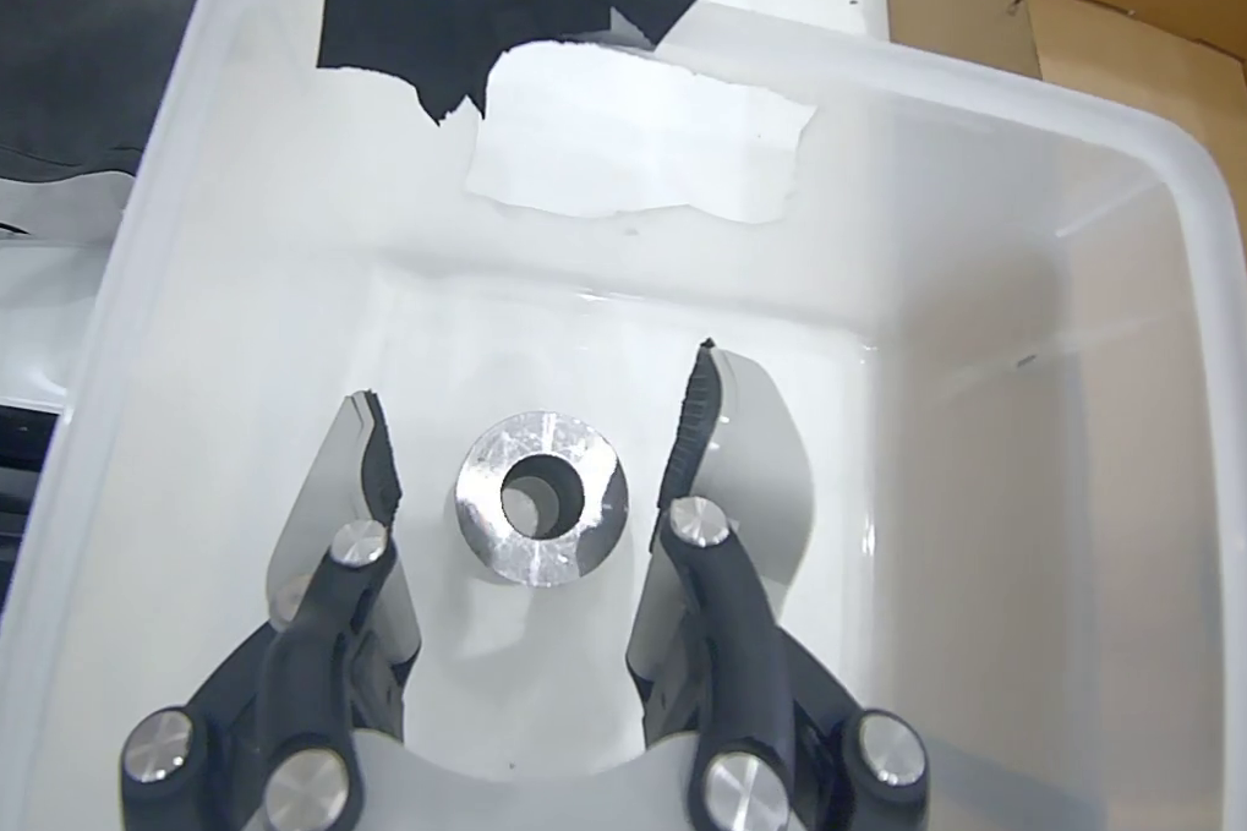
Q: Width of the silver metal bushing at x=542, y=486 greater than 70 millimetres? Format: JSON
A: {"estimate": false}
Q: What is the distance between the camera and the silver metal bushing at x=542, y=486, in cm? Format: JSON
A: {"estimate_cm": 13.9}
